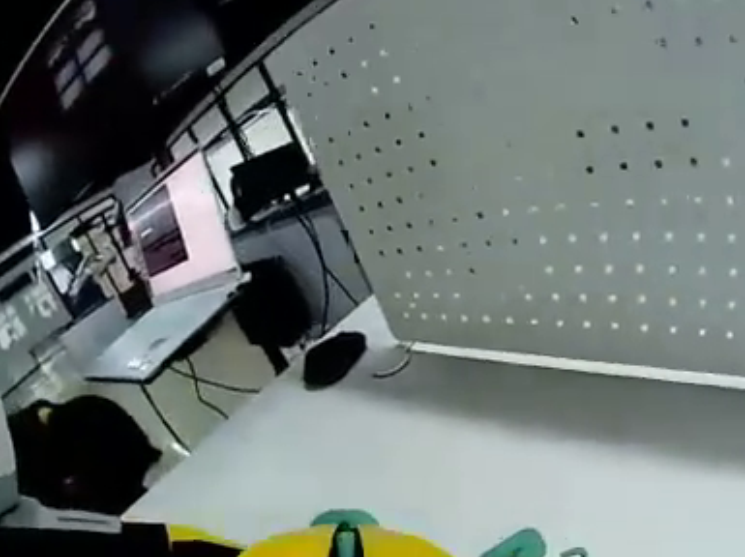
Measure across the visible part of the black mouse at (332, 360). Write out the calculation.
Real span: about 9.0 cm
Endpoints: (305, 374), (367, 343)
Apparent span = sqrt((367 - 305)^2 + (374 - 343)^2) = 69 px
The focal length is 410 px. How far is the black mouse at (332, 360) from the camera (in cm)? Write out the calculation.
Distance = focal length * real span / apparent span = 410 * 9.0 / 69 = 53.5 cm
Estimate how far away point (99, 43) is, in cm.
45.6
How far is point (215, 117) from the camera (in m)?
4.993
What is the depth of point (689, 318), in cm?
22.5
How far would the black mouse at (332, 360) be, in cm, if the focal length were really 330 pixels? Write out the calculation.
Distance = focal length * real span / apparent span = 330 * 9.0 / 69 = 43.0 cm
